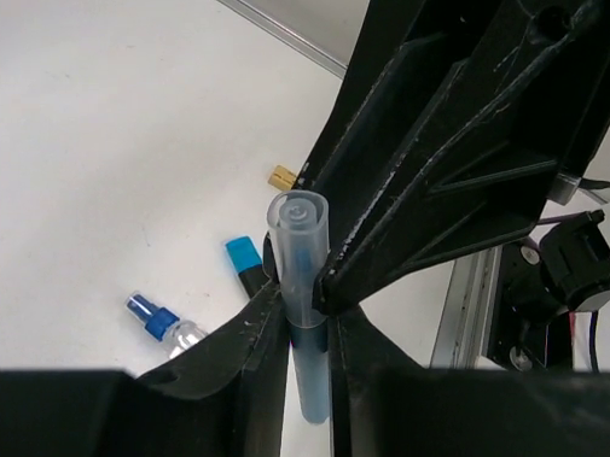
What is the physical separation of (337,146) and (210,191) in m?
0.379

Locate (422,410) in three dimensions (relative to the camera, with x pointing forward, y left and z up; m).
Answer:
(0.032, -0.008, -0.012)

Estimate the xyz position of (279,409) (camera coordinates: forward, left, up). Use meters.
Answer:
(0.121, 0.006, -0.047)

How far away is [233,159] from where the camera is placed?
513mm

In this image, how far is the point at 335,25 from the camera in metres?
0.750

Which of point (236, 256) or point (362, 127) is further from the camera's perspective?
point (236, 256)

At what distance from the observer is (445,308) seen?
1.671 feet

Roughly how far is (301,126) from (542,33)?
0.492m

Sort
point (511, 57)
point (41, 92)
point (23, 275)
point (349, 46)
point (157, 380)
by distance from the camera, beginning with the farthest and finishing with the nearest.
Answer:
1. point (349, 46)
2. point (41, 92)
3. point (23, 275)
4. point (511, 57)
5. point (157, 380)

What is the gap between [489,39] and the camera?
0.345 feet

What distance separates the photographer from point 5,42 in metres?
0.486

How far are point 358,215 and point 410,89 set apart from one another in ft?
0.125

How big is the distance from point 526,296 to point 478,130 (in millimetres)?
468

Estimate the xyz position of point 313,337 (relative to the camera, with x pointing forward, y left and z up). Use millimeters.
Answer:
(129, -2, -30)

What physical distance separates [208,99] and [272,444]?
0.496 m

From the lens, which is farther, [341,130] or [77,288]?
[77,288]

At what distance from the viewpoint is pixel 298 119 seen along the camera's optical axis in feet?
1.935

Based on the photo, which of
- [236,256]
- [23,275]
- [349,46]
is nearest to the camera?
[23,275]

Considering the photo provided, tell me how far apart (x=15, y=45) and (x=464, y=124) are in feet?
1.742

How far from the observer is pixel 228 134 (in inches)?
20.91

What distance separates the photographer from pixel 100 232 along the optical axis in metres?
0.411

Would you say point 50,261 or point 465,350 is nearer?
point 50,261

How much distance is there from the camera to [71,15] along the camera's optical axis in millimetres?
542
